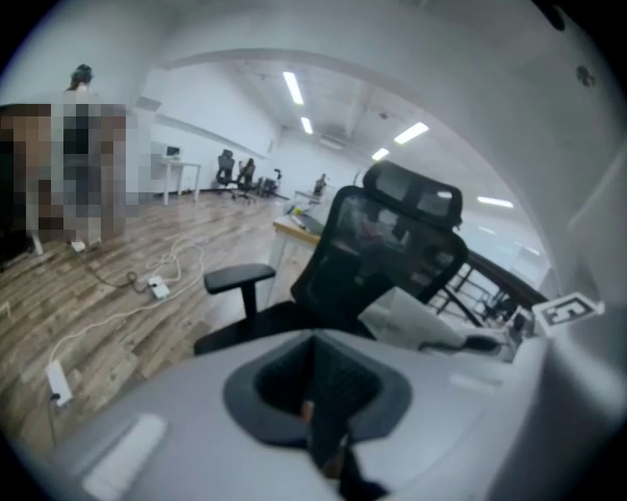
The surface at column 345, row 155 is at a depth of 518.2 centimeters.
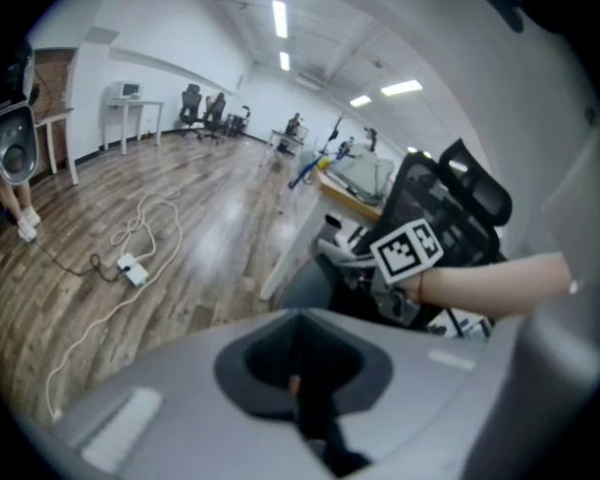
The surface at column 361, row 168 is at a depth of 58.0 centimeters.
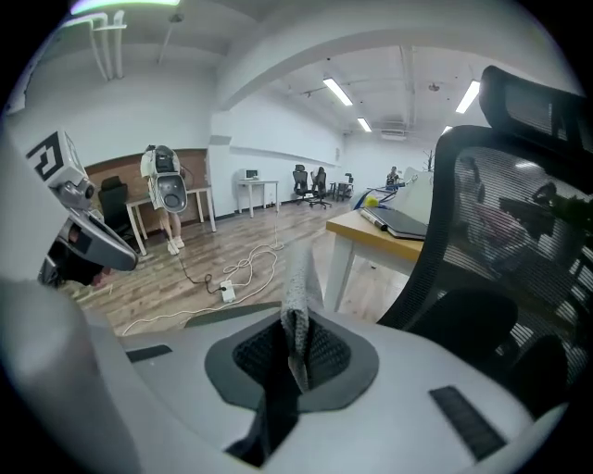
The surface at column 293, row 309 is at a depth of 8.6 centimeters.
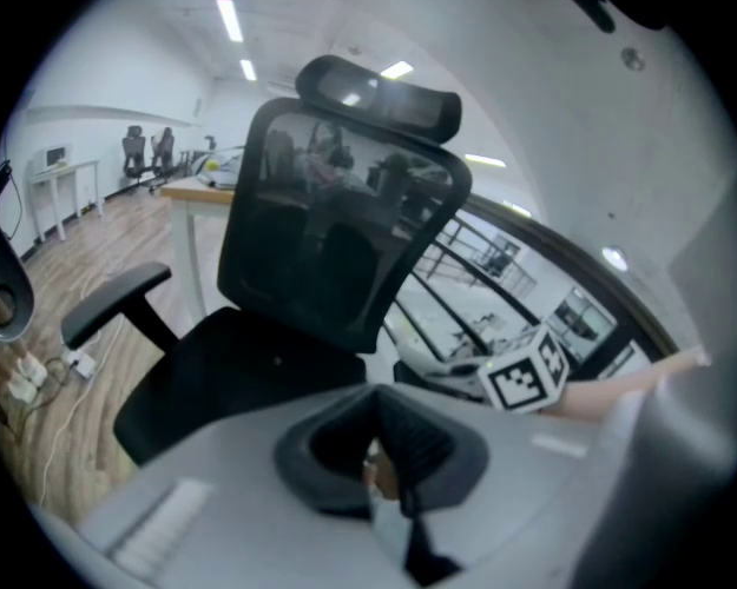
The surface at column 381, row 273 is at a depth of 38.4 centimeters.
